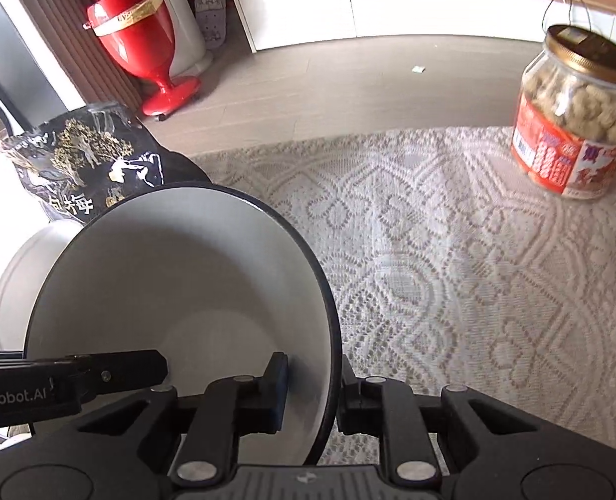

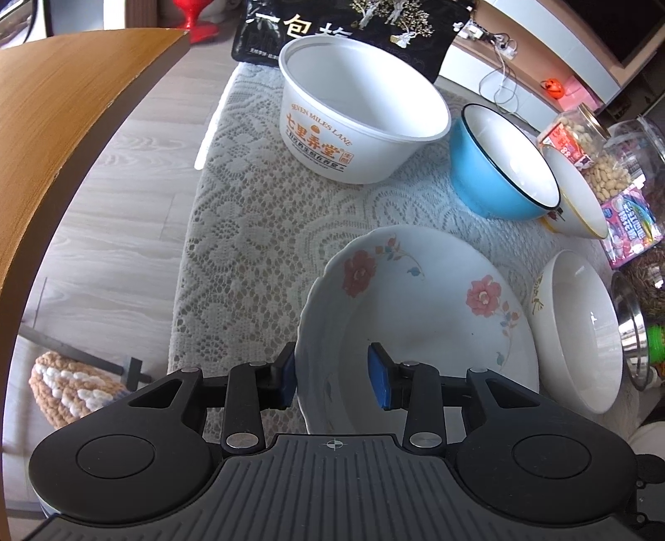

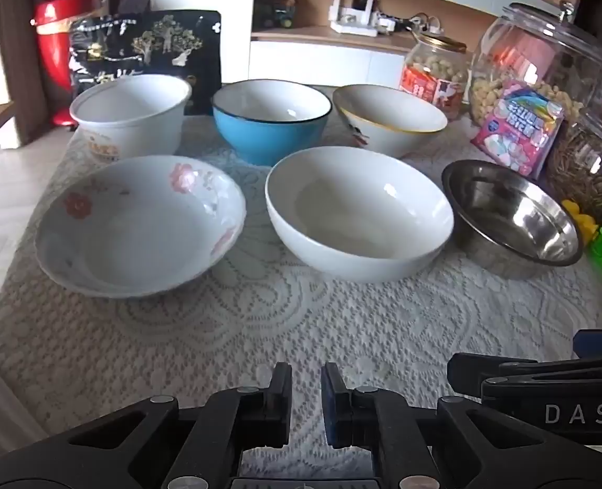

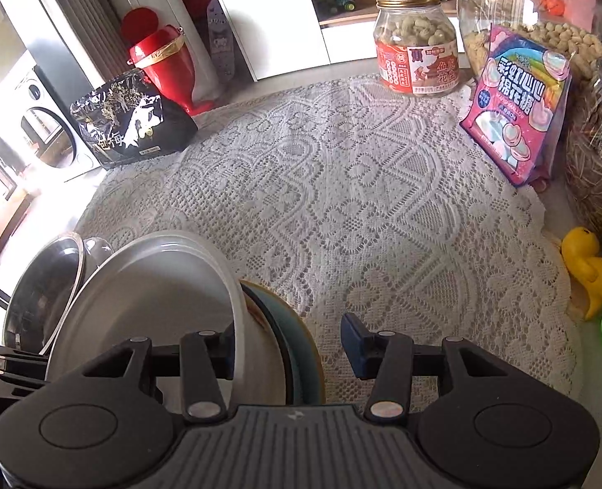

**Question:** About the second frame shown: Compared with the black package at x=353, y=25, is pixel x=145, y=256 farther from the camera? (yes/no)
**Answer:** yes

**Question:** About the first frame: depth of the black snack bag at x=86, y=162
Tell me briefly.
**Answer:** It's roughly 0.296m from the lens.

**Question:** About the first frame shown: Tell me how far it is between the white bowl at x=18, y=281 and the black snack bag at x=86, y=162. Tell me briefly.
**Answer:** About 0.139m apart.

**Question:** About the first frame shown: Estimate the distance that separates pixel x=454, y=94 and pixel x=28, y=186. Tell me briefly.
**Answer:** Approximately 1.164m.

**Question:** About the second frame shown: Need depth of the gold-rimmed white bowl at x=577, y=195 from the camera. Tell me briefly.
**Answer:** 0.342m.

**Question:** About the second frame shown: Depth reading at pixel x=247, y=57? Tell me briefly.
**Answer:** That's 0.282m.

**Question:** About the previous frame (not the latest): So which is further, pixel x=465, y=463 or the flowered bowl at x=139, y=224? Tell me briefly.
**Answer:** The flowered bowl at x=139, y=224, it's more distant.

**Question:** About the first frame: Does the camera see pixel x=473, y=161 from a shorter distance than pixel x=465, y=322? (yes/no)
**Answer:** no

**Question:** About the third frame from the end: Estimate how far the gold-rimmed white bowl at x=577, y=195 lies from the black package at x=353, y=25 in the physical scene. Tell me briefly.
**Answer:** Roughly 0.382m.

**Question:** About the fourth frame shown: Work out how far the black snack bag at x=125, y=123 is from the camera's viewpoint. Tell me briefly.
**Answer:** Around 0.426m.

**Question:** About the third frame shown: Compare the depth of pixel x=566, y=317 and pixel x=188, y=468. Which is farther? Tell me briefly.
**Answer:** It's pixel x=566, y=317.

